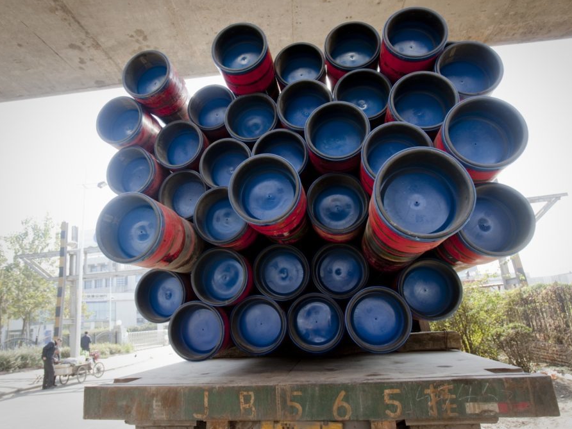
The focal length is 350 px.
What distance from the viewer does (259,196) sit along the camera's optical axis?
6.93ft

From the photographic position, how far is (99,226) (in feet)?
6.62

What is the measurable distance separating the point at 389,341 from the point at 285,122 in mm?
1626

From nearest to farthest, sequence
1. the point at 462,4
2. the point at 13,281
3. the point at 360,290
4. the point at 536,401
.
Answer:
the point at 536,401 < the point at 360,290 < the point at 462,4 < the point at 13,281

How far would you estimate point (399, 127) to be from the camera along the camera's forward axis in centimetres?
207

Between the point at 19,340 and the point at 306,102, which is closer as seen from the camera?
the point at 306,102

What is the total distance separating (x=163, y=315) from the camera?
2.63 meters

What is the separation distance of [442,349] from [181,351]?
5.91ft

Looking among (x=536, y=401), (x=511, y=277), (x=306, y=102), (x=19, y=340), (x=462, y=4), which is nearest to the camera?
(x=536, y=401)

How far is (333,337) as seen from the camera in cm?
228

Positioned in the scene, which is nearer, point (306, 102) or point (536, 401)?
point (536, 401)

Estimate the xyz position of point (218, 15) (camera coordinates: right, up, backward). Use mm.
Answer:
(-715, 2143, -3897)

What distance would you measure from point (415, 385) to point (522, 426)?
15.9 ft

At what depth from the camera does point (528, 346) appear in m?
6.38

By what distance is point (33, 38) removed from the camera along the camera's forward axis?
161 inches

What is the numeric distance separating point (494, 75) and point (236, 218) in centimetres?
204

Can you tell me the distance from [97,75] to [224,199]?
3463 millimetres

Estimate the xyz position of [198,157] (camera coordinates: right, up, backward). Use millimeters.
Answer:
(-663, 435, -2746)

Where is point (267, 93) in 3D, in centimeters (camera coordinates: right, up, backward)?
(-15, 99, -295)

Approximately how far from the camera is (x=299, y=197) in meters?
1.89

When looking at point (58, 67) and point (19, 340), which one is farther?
point (19, 340)

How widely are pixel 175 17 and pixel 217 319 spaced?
130 inches

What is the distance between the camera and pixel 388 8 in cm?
382
